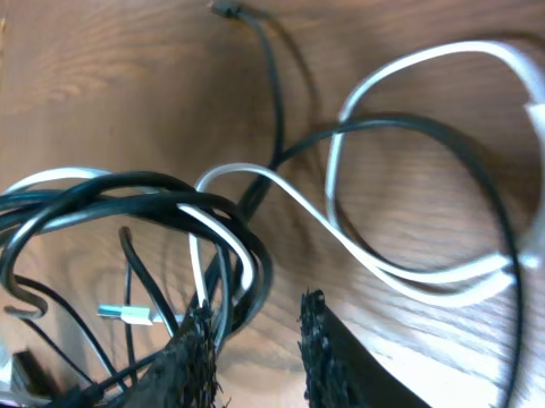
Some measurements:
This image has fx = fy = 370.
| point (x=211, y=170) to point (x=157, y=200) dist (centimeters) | 14.2 |
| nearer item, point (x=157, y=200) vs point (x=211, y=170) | point (x=157, y=200) |
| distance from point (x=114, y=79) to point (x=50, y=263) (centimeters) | 27.8 |
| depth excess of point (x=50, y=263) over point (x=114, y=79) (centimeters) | 11.7 |
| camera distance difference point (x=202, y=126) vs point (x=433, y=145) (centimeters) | 10.4 |
